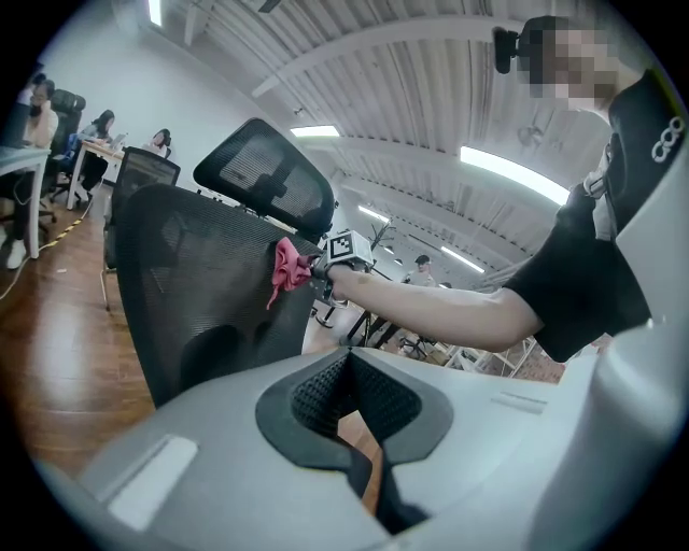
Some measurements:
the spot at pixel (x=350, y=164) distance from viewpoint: 354.2cm
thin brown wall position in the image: not visible
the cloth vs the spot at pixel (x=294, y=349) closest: the cloth
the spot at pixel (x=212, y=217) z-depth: 23.3cm
